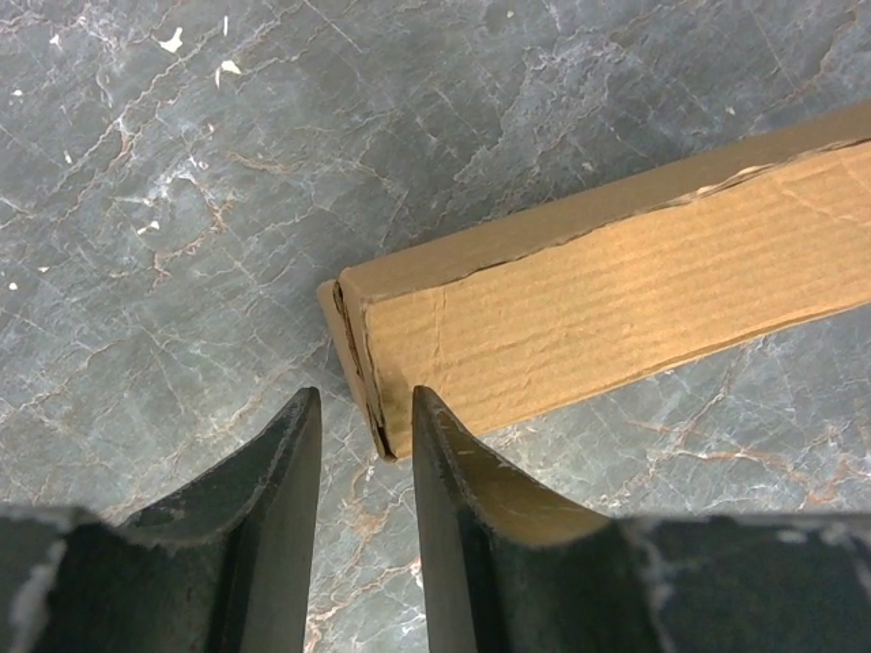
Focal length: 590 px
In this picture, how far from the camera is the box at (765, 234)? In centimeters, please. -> 18.2
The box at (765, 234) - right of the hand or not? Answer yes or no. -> yes
